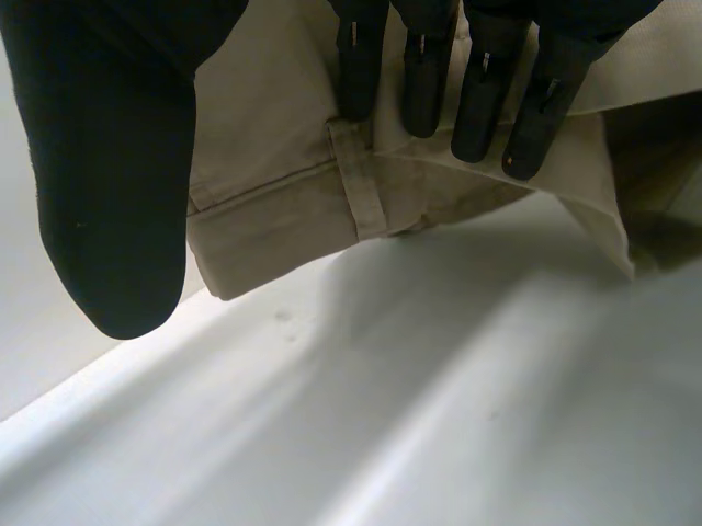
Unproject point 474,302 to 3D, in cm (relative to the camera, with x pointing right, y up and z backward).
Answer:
(8.5, -2.9, -28.9)

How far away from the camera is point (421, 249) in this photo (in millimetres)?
371

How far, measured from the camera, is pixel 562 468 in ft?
0.609

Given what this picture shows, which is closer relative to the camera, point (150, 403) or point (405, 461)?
point (405, 461)

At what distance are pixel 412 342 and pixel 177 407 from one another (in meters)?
0.184

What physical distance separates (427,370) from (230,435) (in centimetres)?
13.3

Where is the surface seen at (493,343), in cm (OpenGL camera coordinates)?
(8.7, -5.0, -25.6)

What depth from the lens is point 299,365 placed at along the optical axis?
30.8 centimetres

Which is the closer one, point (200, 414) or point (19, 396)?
point (200, 414)

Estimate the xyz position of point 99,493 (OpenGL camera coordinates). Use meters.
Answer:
(-0.161, -0.152, -0.277)

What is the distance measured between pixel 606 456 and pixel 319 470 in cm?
13.7

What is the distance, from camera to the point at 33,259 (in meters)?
0.377

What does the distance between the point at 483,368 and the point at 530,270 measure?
3.50 inches

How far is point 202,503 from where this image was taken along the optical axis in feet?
0.791

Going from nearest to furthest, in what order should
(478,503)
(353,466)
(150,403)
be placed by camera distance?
(478,503), (353,466), (150,403)

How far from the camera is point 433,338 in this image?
0.278 m

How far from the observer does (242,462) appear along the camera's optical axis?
25.4cm

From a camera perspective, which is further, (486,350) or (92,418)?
(92,418)

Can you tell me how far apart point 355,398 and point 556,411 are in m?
0.111

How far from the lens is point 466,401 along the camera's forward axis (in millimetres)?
231

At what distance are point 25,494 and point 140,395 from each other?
9.4cm

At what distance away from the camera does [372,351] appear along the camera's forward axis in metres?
0.289

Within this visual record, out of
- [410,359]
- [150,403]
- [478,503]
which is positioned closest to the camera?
[478,503]
